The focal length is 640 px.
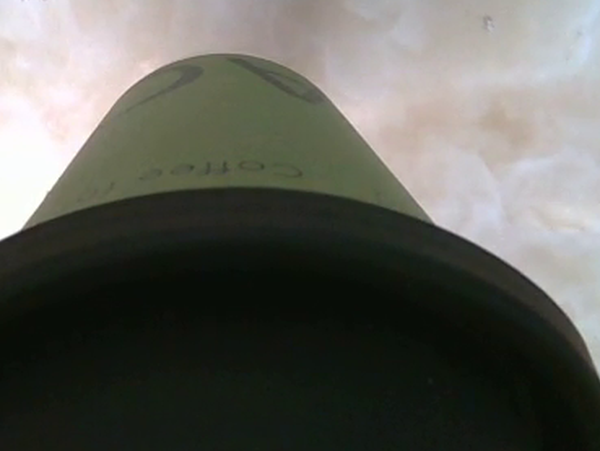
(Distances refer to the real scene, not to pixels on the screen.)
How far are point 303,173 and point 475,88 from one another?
0.164m

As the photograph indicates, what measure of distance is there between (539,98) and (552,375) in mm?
180

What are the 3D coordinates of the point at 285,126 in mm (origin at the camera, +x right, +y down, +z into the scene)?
(-2, -15, 94)

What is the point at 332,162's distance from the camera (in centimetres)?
8.5

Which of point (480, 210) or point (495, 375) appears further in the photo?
point (480, 210)

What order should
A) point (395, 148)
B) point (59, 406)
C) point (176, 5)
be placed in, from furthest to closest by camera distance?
point (395, 148) > point (176, 5) > point (59, 406)

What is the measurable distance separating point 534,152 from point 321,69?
0.271ft

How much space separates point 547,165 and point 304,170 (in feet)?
0.605

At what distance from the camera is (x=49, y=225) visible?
6.0 centimetres

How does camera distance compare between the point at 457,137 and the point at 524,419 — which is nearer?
the point at 524,419

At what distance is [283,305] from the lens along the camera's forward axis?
60 millimetres

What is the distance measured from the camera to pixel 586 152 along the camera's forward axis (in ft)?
0.780

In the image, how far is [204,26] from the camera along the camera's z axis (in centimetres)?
20.6

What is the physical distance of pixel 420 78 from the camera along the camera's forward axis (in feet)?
0.723

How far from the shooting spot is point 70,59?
8.14 inches

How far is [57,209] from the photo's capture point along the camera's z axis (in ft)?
0.246

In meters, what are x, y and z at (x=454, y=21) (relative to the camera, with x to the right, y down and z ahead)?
(0.050, -0.066, 0.213)
